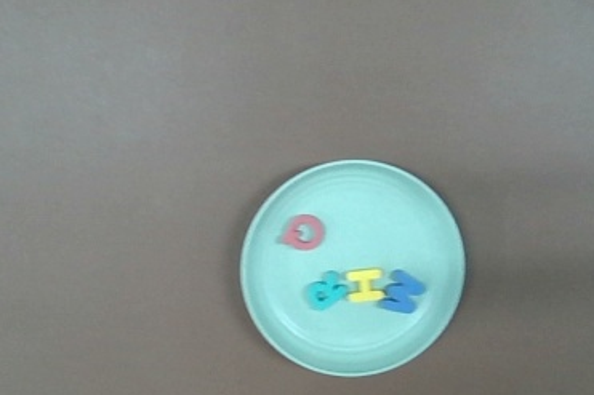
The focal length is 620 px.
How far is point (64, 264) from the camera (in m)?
0.578
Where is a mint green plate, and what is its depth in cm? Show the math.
Position in the image: (385, 221)
Edge pixels: (240, 268), (465, 268)
Size in pixels = 465 - 240 = 225 px
Real size ≈ 20.1 cm
Depth = focal length * real size / size in pixels = 620 * 20.1 / 225 = 55.4 cm
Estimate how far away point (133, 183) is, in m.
0.563
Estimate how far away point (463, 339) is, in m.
0.599
